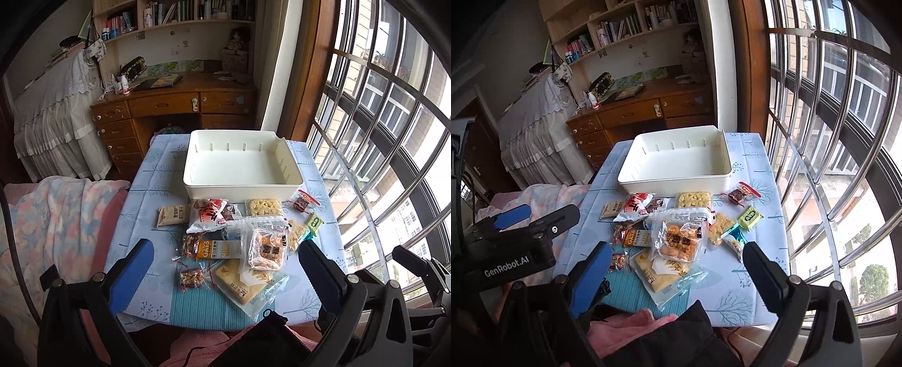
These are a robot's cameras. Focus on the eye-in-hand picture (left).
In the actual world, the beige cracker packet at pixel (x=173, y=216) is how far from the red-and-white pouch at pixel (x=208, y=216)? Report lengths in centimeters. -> 10.8 cm.
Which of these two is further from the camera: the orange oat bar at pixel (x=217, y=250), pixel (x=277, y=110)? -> Pixel (x=277, y=110).
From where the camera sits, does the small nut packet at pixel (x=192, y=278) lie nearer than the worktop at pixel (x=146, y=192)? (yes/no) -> Yes.
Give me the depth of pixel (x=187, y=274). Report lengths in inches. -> 12.9 in.
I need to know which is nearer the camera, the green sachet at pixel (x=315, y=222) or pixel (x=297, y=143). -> The green sachet at pixel (x=315, y=222).
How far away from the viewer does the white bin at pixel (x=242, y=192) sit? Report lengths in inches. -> 16.9 in.
